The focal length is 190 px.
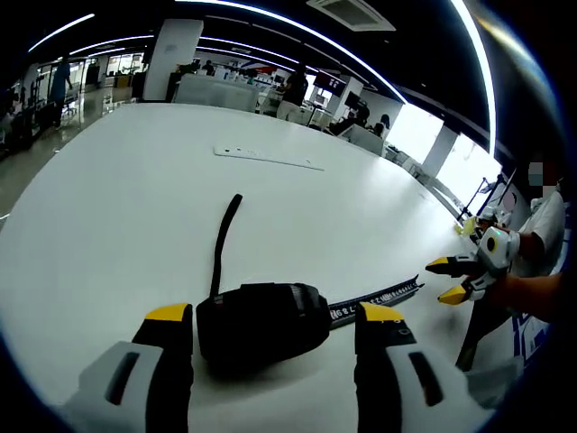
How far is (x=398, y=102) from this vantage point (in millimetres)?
4565

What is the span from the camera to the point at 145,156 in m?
0.287

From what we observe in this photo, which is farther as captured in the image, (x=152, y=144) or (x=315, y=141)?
(x=315, y=141)

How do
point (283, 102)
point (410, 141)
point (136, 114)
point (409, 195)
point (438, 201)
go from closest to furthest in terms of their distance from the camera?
point (136, 114)
point (409, 195)
point (438, 201)
point (283, 102)
point (410, 141)

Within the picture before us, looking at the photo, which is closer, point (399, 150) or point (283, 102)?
point (283, 102)

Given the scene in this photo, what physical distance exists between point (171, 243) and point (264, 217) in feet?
0.442

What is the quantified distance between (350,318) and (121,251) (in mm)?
262

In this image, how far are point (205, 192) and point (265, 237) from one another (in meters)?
0.117

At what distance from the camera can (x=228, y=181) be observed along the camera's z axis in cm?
31.1

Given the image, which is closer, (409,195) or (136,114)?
(136,114)

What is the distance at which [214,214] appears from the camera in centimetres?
24.3

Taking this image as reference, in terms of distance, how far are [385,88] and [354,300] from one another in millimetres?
7054

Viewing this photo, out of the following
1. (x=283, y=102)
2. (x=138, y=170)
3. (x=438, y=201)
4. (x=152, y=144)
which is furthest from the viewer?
(x=283, y=102)

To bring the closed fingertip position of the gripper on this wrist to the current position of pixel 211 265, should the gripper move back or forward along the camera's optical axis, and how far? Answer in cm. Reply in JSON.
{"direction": "forward", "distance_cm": 6.9}

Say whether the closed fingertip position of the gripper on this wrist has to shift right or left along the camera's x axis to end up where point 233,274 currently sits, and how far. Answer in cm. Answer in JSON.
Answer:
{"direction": "left", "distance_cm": 5.4}

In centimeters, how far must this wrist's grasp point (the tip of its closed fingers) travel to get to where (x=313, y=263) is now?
12.7

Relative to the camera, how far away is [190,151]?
13.91 inches

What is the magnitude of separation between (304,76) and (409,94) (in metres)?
4.316

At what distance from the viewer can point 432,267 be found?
0.808ft

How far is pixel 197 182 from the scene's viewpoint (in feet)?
0.926

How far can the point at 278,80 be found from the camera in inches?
205.36

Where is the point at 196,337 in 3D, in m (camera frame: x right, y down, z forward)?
(-0.071, 0.097, 0.124)

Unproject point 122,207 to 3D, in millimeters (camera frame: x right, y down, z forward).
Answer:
(-212, -19, 186)

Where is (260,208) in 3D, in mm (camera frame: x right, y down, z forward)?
(-33, -19, 285)

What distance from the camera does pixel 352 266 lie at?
10.13 inches

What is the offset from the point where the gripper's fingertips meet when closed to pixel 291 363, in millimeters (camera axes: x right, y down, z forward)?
(5, 68, 19)

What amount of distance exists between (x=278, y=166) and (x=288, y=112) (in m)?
2.629
